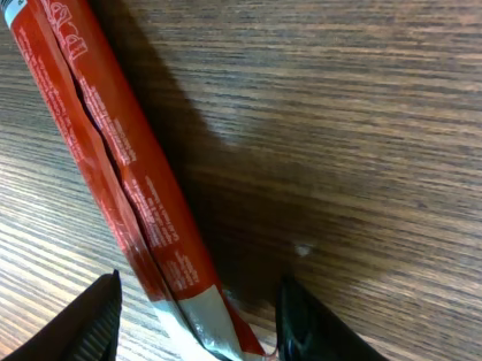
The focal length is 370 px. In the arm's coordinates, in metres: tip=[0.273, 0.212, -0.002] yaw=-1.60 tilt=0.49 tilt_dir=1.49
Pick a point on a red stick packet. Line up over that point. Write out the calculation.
Red stick packet: at (50, 18)
Spot straight below the gripper: (198, 292)
Gap right in the image ≈ -0.039 m
Gap up in the image ≈ 0.064 m
Image right, in the arm's axes = (cos(yaw), sin(yaw)) = (cos(-1.60), sin(-1.60)) = (-0.029, -1.000)
Image up, in the arm's axes = (-sin(yaw), cos(yaw)) = (1.000, -0.029)
Move = gap right * image right + gap up * image up = -0.039 * (-0.029, -1.000) + 0.064 * (1.000, -0.029) = (0.065, 0.037) m
Goal = tip + move = (0.273, 0.212) + (0.065, 0.037) = (0.338, 0.249) m
Distance to move = sqrt(0.065^2 + 0.037^2) = 0.075 m
Lined up before the move (within 0.02 m)? 0.075 >= 0.02, so no
